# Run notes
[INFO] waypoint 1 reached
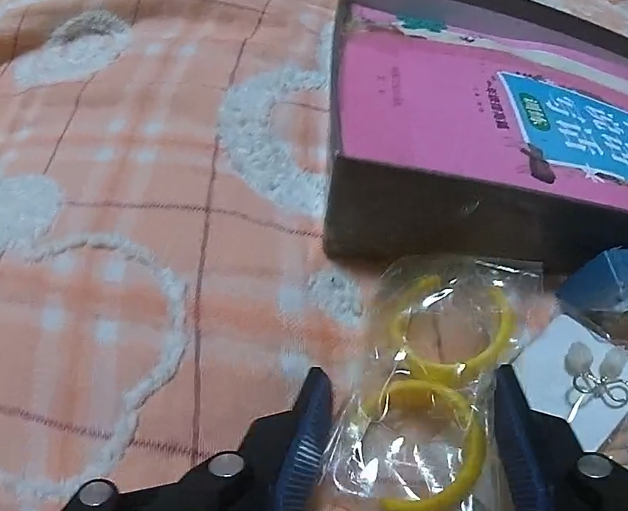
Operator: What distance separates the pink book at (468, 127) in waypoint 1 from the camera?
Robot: About 20.1 cm.
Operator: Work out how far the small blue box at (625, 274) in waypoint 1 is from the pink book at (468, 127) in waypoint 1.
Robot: About 11.0 cm.
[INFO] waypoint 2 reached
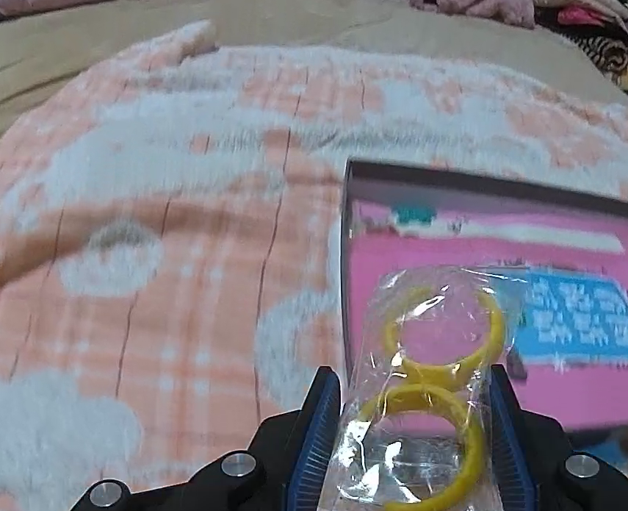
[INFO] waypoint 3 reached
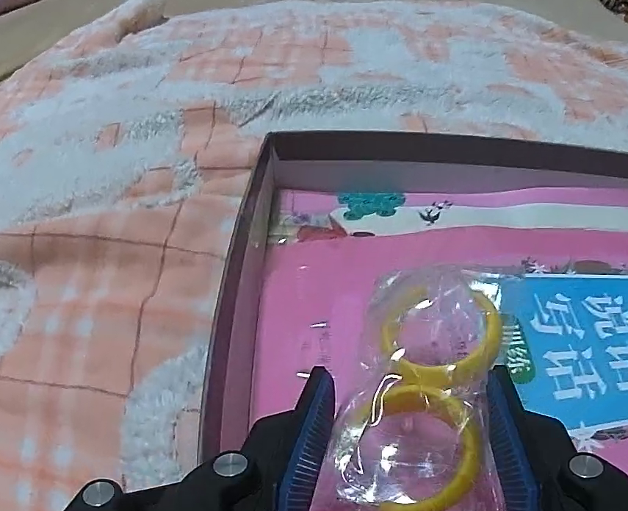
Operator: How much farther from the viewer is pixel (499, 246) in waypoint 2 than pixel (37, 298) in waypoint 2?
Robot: About 6.8 cm.
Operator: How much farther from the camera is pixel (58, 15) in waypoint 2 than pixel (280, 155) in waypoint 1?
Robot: 84.7 cm.
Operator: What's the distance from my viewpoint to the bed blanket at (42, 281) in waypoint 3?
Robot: About 20.4 cm.
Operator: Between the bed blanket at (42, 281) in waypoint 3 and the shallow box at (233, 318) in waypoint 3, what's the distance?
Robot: About 12.1 cm.
